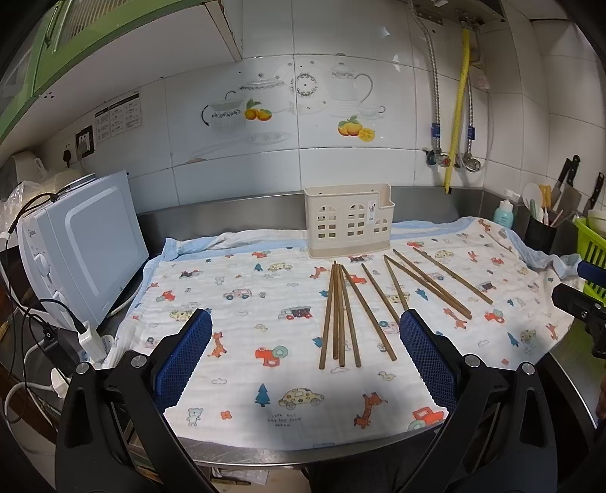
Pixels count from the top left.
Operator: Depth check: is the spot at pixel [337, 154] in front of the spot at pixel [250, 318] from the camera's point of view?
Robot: no
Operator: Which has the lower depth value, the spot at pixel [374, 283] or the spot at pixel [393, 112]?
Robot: the spot at pixel [374, 283]
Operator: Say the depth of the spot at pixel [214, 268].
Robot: roughly 48 cm
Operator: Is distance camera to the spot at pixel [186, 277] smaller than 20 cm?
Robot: no
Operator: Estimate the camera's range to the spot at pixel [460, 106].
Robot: roughly 46 cm
